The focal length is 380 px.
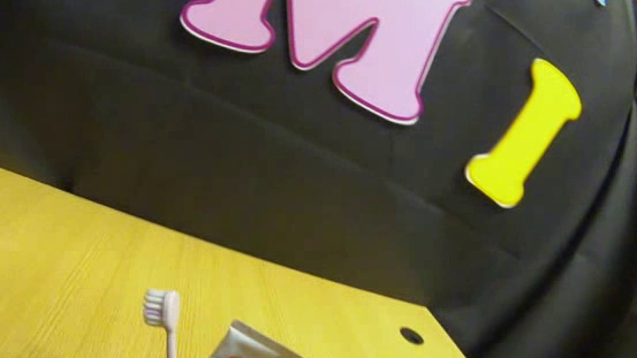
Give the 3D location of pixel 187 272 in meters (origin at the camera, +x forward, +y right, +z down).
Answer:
(0.440, -0.166, 0.138)

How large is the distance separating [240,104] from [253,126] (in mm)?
38

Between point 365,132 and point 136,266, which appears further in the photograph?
point 365,132

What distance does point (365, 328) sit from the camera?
1.709 ft

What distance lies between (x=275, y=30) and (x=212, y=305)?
15.41 inches

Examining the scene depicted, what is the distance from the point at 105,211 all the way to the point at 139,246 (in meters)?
0.102

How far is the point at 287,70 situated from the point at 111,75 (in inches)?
8.91

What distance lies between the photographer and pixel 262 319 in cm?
41.9

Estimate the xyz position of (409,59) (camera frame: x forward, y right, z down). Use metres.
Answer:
(0.493, 0.140, -0.189)

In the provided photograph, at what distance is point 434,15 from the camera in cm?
47.4

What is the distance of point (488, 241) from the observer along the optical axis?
678 millimetres

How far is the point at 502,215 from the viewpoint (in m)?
0.663

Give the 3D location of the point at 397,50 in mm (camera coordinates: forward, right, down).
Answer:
(483, 123, -200)

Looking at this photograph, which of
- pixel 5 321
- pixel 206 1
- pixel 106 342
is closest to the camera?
pixel 5 321

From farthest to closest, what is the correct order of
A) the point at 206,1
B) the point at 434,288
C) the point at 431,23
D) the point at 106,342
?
the point at 434,288 → the point at 431,23 → the point at 206,1 → the point at 106,342

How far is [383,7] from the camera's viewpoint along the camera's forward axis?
45.2cm

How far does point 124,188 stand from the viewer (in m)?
0.480

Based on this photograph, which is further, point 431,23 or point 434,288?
point 434,288

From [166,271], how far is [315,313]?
0.222 meters

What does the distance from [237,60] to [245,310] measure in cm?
35.4

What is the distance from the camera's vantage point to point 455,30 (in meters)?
0.491

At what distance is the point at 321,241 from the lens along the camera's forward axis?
22.83 inches

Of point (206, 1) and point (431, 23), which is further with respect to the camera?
point (431, 23)
